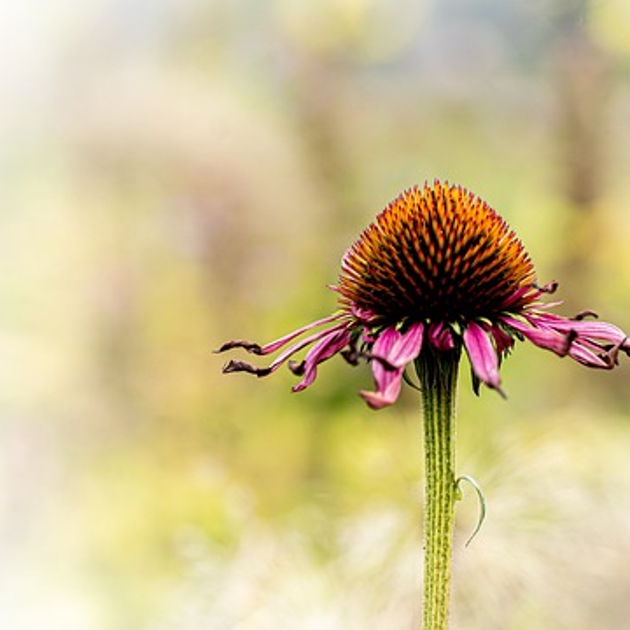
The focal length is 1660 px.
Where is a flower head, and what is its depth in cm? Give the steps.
Position in the image: (436, 300)
Endpoints: (219, 349), (622, 331)
Size in the image = √((622 − 219)² + (349 − 331)²) = 403 px
Real size ≈ 7.3 cm
Distance = focal length × real size ÷ size in the image = 1660 × 7.3 ÷ 403 = 30.1 cm
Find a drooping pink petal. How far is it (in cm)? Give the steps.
Position in the image: (280, 340)
Endpoints: (217, 350), (345, 315)
Size in the image = √((345 − 217)² + (350 − 315)²) = 133 px
Real size ≈ 2.4 cm
Distance = focal length × real size ÷ size in the image = 1660 × 2.4 ÷ 133 = 30.0 cm
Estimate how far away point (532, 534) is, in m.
0.417
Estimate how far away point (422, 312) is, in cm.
29.9
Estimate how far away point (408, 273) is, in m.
0.301
